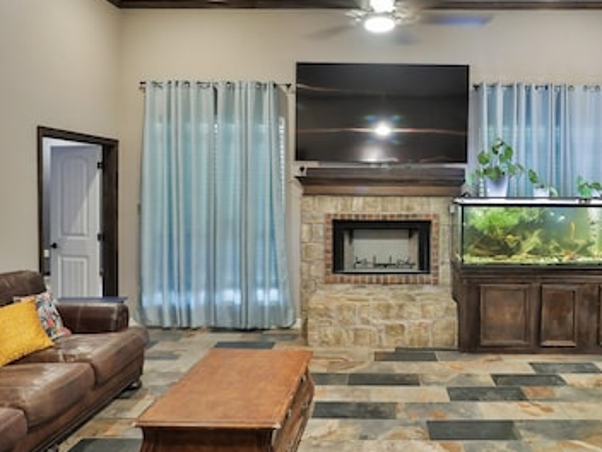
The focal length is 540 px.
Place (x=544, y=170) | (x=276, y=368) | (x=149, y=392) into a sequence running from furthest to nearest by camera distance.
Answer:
1. (x=544, y=170)
2. (x=149, y=392)
3. (x=276, y=368)

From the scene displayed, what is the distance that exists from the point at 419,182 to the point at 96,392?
11.0ft

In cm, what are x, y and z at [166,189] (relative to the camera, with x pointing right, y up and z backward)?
(-135, 40, -592)

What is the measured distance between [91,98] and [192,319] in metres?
2.42

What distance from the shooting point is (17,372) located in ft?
11.4

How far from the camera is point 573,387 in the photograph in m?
3.89

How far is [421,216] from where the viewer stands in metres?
5.54

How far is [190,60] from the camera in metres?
5.91

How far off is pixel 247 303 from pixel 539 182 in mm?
3277

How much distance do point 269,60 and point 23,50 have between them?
2213 millimetres

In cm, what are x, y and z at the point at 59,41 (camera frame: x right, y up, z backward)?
(-204, 160, -499)

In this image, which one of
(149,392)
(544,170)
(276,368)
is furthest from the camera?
(544,170)

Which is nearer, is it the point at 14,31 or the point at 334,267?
the point at 14,31

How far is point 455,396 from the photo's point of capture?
387cm

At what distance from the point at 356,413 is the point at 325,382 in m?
0.63

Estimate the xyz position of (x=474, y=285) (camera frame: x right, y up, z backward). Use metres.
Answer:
(1.59, -0.54, -4.76)

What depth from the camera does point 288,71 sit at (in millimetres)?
5734

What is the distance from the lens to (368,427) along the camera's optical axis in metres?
3.47

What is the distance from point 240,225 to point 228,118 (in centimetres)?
112

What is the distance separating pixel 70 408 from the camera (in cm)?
347

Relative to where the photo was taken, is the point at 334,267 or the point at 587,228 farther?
the point at 334,267

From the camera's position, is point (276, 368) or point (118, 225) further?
point (118, 225)

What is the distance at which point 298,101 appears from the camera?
18.4ft
